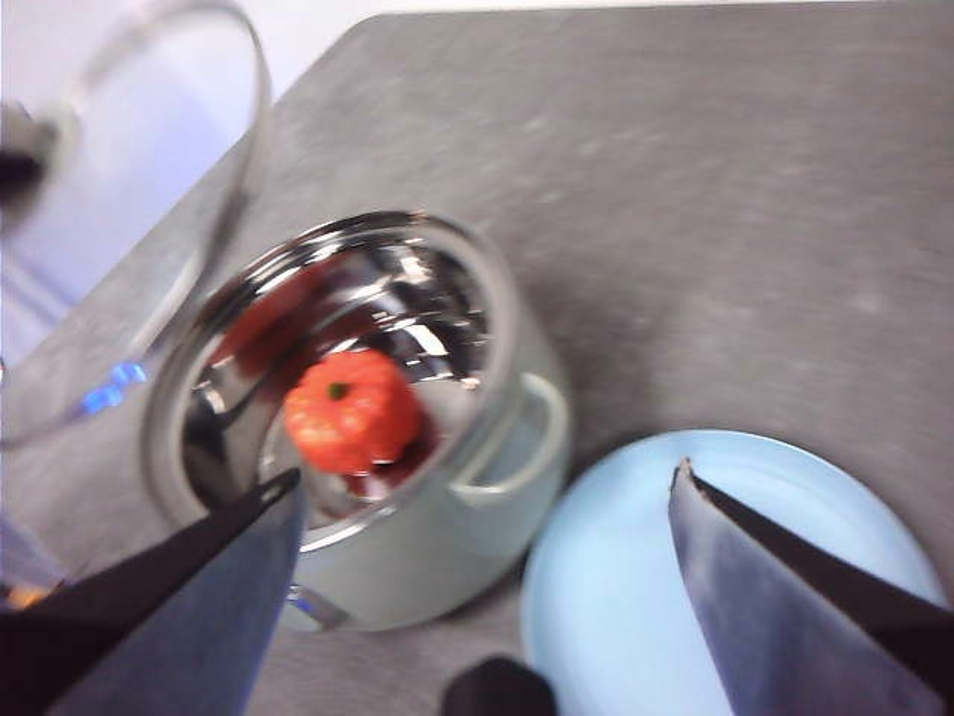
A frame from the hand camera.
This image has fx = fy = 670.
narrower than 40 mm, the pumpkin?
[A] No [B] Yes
A
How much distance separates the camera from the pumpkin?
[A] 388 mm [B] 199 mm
A
